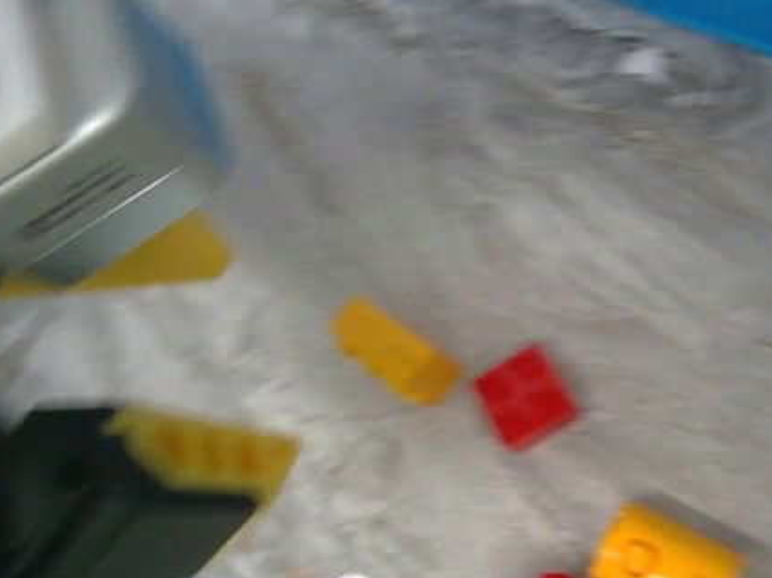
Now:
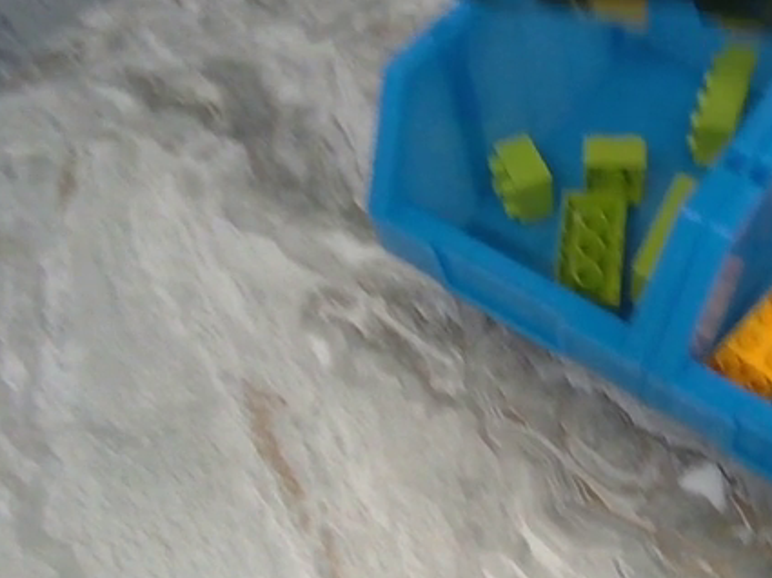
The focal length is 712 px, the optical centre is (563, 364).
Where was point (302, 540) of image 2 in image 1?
[298, 178]
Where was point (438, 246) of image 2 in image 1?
out of view
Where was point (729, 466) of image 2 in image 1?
[670, 43]
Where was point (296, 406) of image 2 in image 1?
[283, 76]
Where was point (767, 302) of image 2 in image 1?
out of view
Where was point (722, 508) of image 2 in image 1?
[662, 81]
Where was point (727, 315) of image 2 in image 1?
out of view
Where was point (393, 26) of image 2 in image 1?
out of view
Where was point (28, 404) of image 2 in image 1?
hidden
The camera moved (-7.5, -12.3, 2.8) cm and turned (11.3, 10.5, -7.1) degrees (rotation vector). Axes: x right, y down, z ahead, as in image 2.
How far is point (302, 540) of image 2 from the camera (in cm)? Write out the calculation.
In image 1: (298, 178)
Lens distortion: small
Corrected for the turn = (298, 178) rotated by (-11.3, -10.5, 7.1) degrees = (169, 272)
Parallax in y = 272 − 540 = -268 px
Pixels from centre = 272 − 364 = -92 px
Depth = (focal length × move down − pixels from centre × move ahead) ÷ parallax = (712 × (-12.3) − (-92) × 2.8) ÷ (-268) = (-8757.6 − (-257.6)) ÷ (-268) = -8500 ÷ (-268) = 31.7 cm
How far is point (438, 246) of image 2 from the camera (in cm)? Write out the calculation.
In image 1: out of view, so can't triangulate
Depth ≈ 31.8 cm
